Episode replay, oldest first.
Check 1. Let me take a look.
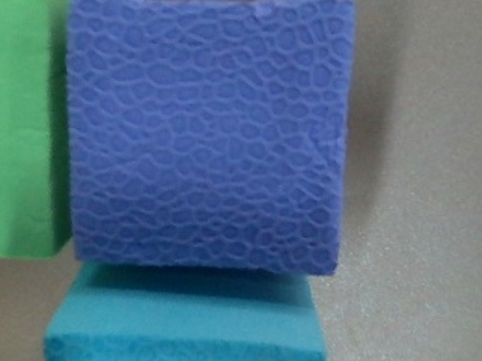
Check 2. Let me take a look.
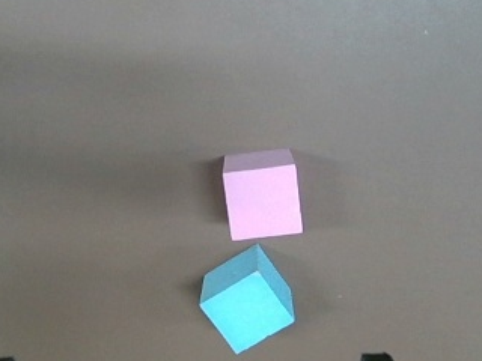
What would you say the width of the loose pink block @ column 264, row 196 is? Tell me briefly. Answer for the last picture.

The loose pink block @ column 264, row 196 measures 6.1cm across.

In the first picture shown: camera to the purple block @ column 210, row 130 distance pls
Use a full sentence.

The scene depth at the purple block @ column 210, row 130 is 11.9cm.

